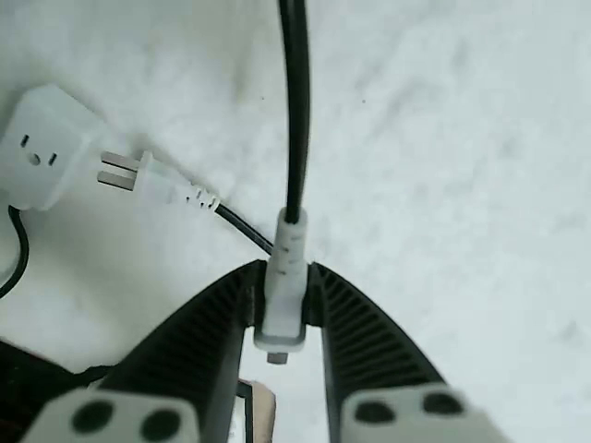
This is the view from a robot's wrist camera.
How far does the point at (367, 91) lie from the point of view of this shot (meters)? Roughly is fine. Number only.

0.18

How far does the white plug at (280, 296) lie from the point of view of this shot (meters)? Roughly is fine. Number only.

0.12

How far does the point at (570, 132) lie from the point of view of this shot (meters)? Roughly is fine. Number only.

0.18

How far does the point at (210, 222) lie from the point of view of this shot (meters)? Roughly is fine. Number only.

0.21

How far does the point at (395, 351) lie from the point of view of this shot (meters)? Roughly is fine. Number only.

0.09

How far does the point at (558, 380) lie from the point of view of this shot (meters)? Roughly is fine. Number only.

0.25

